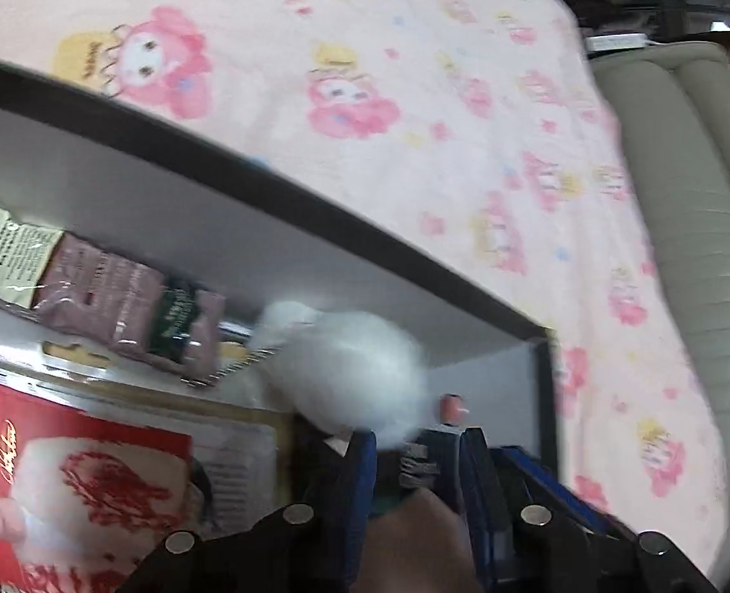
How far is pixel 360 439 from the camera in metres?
0.108

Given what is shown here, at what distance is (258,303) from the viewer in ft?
0.530

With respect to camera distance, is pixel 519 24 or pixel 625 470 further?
pixel 519 24

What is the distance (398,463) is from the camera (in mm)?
181

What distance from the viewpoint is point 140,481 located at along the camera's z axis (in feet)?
0.351

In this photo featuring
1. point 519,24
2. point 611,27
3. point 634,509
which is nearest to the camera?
point 634,509

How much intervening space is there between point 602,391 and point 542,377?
26.2 cm

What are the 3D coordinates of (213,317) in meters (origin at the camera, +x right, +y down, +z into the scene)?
(-0.062, 0.007, 0.154)

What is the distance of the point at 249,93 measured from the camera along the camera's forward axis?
8.65 inches

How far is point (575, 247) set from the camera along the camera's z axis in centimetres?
43.4

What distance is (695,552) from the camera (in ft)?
0.987

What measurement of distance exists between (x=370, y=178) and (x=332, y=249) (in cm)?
15.9

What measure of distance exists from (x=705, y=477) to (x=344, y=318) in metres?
0.555

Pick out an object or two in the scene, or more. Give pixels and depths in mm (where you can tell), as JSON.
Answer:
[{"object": "red printed package", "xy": [31, 499]}, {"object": "crumpled tube", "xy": [76, 274], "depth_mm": 114}, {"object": "white fluffy ball", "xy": [354, 364], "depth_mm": 147}]

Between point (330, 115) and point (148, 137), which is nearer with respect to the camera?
point (148, 137)

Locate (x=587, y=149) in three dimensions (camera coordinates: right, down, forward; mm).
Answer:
(335, -240, 519)

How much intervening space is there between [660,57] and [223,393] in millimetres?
1342

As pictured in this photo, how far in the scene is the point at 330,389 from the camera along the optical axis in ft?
0.485
